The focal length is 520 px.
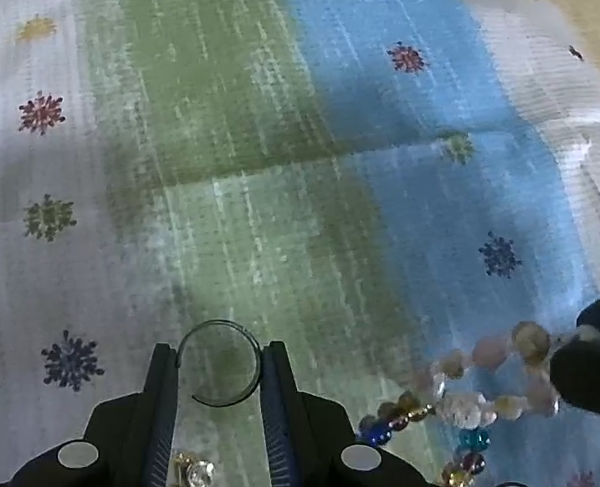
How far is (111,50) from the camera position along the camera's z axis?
229mm

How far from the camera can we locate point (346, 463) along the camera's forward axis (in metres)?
0.079

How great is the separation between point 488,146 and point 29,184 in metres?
0.221

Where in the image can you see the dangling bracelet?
(459, 402)

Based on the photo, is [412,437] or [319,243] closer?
[412,437]

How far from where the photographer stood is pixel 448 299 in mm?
215

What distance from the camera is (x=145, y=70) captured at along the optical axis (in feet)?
0.749

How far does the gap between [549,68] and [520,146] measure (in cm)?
8.3

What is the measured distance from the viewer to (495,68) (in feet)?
0.916

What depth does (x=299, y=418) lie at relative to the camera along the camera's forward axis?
0.091 meters

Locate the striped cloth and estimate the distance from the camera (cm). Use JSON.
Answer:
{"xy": [208, 85], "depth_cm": 23.2}

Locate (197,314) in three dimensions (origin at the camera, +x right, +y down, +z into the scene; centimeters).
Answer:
(-3.8, 2.7, 19.0)

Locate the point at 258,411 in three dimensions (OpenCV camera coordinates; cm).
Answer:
(-1.4, 6.1, 18.1)

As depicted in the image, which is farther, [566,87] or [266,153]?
[566,87]

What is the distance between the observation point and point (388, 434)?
0.616 feet

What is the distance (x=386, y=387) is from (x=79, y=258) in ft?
0.427

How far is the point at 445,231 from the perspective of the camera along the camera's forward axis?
228 mm

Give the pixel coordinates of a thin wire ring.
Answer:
(219, 322)

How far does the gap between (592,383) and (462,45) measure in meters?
0.233

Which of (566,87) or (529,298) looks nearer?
(529,298)
